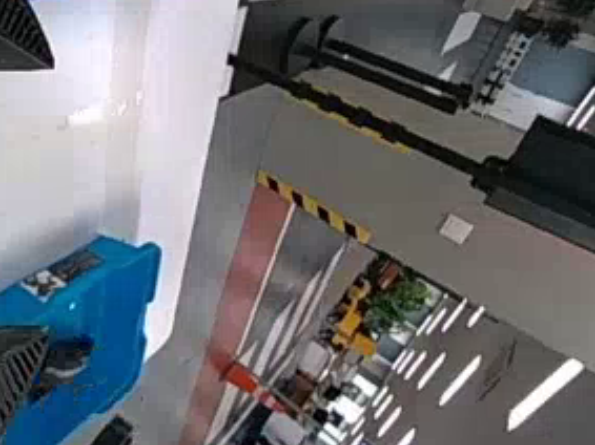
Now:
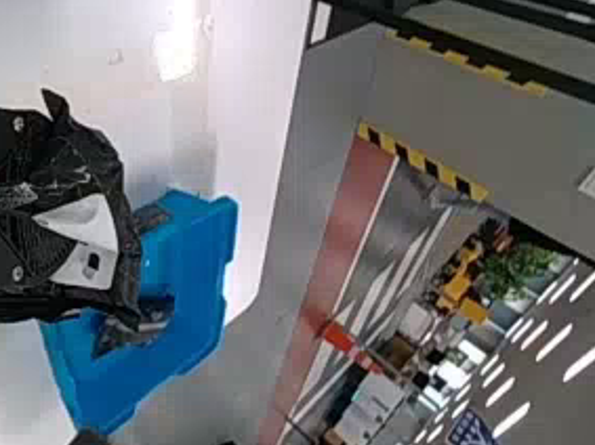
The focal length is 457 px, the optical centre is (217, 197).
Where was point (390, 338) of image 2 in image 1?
[291, 377]
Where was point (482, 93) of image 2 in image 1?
[362, 148]
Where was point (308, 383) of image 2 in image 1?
[214, 426]
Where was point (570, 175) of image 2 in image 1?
[433, 220]
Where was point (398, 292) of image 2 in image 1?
[297, 331]
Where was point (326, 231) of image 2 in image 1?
[230, 274]
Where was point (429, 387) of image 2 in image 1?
[328, 423]
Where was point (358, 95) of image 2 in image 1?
[258, 146]
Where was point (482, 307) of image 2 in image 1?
[371, 341]
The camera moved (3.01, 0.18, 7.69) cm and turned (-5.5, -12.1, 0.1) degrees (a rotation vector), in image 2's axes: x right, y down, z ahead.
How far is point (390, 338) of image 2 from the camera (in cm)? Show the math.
Same point in image 1: (291, 377)
Lens distortion: small
With the camera's turn undone = (291, 377) rotated by (5.5, 12.1, -0.1) degrees = (391, 336)
Disparity in y = 336 - 338 = -2 px, too small to triangulate
Depth ~ 867.4 cm
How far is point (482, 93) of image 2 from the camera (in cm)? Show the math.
Same point in image 1: (362, 148)
Lens distortion: small
With the camera's turn undone = (362, 148) rotated by (5.5, 12.1, -0.1) degrees = (481, 95)
Disparity in y = 95 - 93 = 2 px, too small to triangulate
Depth ~ 214.5 cm
